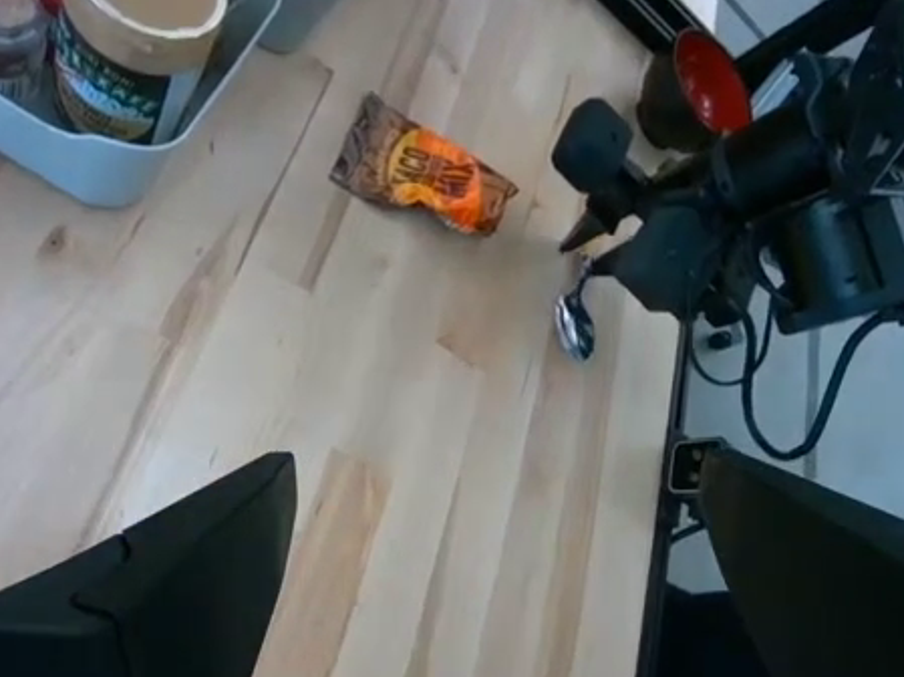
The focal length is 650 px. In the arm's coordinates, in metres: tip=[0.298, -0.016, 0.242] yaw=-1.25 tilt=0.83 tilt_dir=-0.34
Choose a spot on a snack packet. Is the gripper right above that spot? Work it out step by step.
Snack packet: pixel (401, 166)
Where the gripper would land: (171, 523)
Error right in the image ~ 0.122 m
Error up in the image ~ 0.234 m
Image right, in the arm's axes = (cos(yaw), sin(yaw)) = (cos(-1.25), sin(-1.25)) = (0.315, -0.949)
Image up, in the arm's axes = (-sin(yaw), cos(yaw)) = (0.949, 0.315)
Move = error right * image right + error up * image up = 0.122 * (0.315, -0.949) + 0.234 * (0.949, 0.315) = (0.260, -0.042) m
Target = tip + move = (0.298, -0.016) + (0.260, -0.042) = (0.558, -0.058) m
Distance to move = sqrt(0.260**2 + (-0.042)**2) = 0.263 m
Lined up (within 0.02 m)? 0.263 >= 0.02, so no
